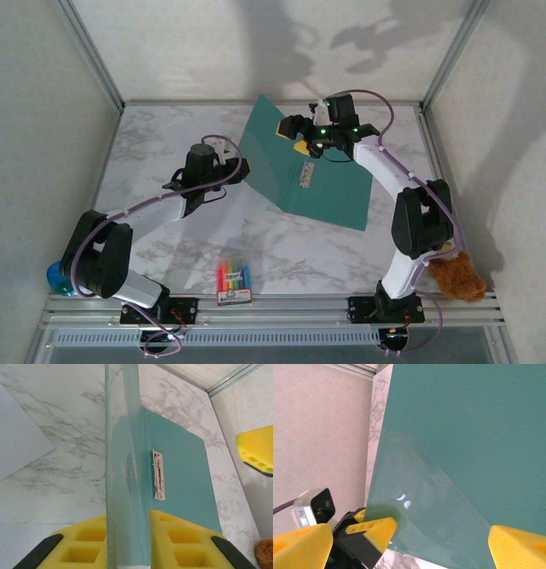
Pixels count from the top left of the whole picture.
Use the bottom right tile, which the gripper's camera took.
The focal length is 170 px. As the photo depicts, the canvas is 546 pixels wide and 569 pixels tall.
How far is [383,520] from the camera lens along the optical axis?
0.688 ft

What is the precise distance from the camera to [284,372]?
0.538 m

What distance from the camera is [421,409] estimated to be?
0.629ft

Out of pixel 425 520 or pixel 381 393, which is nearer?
pixel 425 520

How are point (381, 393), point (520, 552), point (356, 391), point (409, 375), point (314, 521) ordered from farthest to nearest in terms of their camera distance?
point (356, 391), point (381, 393), point (314, 521), point (409, 375), point (520, 552)

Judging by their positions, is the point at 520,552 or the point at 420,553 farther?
the point at 420,553

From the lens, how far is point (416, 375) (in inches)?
6.99

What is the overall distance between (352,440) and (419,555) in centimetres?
58.0

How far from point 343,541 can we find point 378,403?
0.526 m

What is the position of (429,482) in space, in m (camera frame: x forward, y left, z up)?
(0.208, -0.025, -0.018)

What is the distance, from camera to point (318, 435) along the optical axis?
61.8 centimetres

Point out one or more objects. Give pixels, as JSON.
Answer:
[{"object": "raised panel", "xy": [478, 420]}]

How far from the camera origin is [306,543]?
0.236 feet

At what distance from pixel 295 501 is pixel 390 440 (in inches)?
5.59

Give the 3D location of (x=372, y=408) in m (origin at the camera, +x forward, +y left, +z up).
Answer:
(0.660, 0.145, 0.235)

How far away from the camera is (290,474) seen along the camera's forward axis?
58.2 cm

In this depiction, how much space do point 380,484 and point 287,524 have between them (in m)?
0.579

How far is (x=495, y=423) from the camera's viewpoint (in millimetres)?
179
